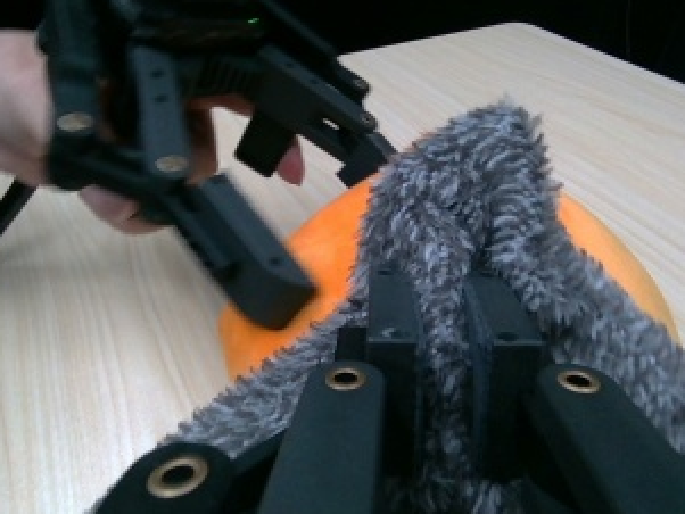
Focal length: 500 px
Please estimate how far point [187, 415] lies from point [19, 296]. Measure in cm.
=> roughly 13.5 cm
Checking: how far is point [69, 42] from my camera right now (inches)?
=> 5.6 in, roughly.
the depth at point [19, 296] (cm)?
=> Depth: 28.4 cm.
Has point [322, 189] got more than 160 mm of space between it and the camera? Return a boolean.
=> True
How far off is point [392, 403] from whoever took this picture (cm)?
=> I'd estimate 7.2 cm.
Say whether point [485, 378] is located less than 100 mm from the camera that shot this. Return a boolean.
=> True
